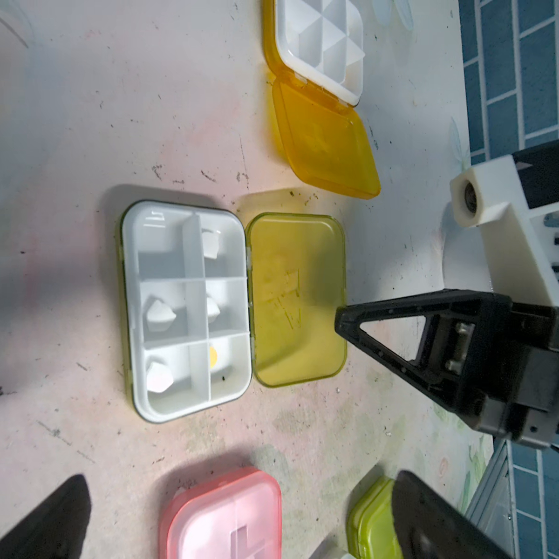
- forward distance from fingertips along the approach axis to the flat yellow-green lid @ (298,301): 0.134 m
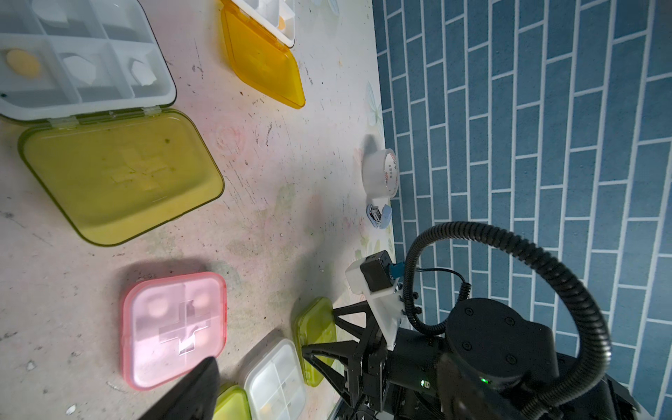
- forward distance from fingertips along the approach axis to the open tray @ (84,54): 0.101 m
